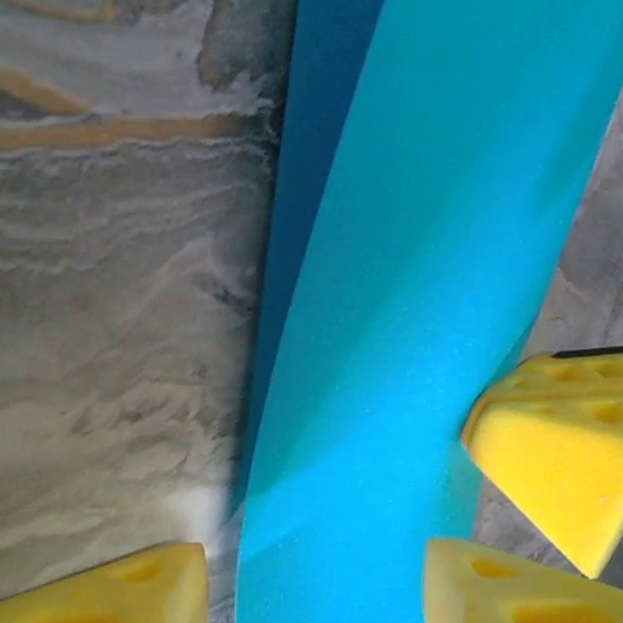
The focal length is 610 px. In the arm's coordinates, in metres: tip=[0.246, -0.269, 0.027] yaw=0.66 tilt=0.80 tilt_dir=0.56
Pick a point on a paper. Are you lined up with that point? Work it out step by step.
Paper: pixel (420, 281)
Going straight down, the gripper lands at: (254, 528)
Gap right in the picture ≈ 0.037 m
Gap up in the picture ≈ 0.035 m
Picture right, in the arm's axes = (cos(yaw), sin(yaw)) = (cos(0.66), sin(0.66)) = (0.790, 0.613)
Picture up, in the arm's axes = (-sin(yaw), cos(yaw)) = (-0.613, 0.790)
Move = gap right × picture right + gap up × picture up = 0.037 × (0.790, 0.613) + 0.035 × (-0.613, 0.790) = (0.008, 0.050) m
Goal = tip + move = (0.246, -0.269) + (0.008, 0.050) = (0.254, -0.219) m
Length of the move = √(0.008² + 0.050²) = 0.051 m
Lined up (within 0.02 m)? 0.051 ≥ 0.02, so no
